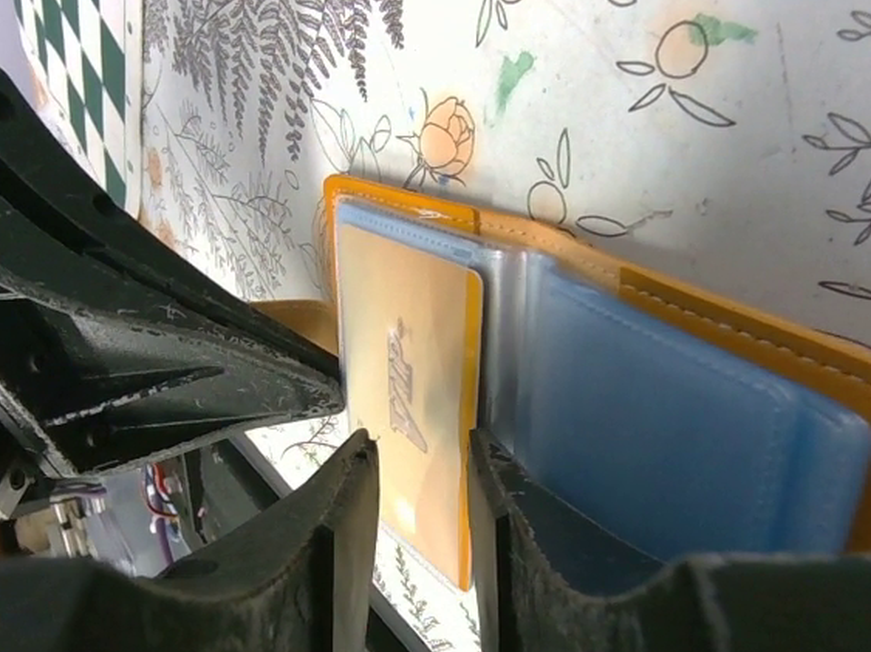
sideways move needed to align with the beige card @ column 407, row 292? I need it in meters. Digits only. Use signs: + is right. -0.003
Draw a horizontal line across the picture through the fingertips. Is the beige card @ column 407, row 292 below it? no
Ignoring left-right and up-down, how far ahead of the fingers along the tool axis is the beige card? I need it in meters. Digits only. 0.029
